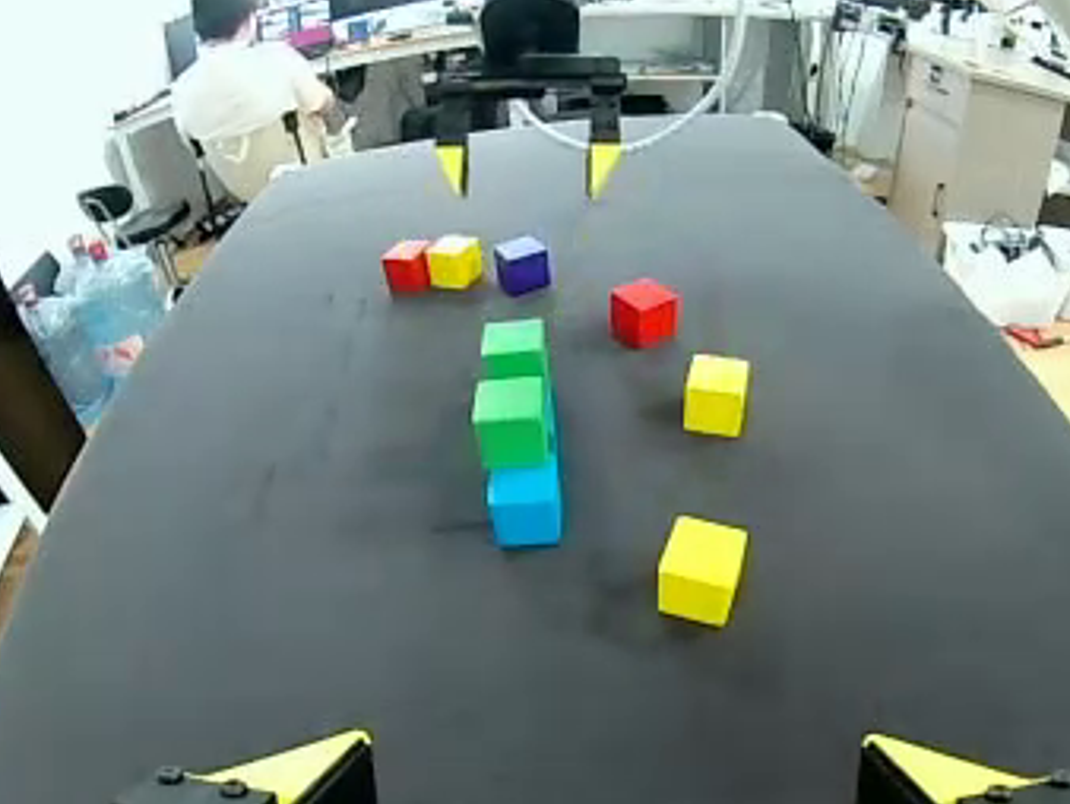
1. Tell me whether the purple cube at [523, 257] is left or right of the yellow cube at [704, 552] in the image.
left
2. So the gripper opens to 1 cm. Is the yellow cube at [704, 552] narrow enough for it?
no
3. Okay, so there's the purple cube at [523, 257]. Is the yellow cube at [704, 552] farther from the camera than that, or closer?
closer
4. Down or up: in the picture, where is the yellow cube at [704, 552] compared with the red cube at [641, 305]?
down
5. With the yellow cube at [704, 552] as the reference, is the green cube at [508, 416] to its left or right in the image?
left
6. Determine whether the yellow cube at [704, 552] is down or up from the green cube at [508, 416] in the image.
down
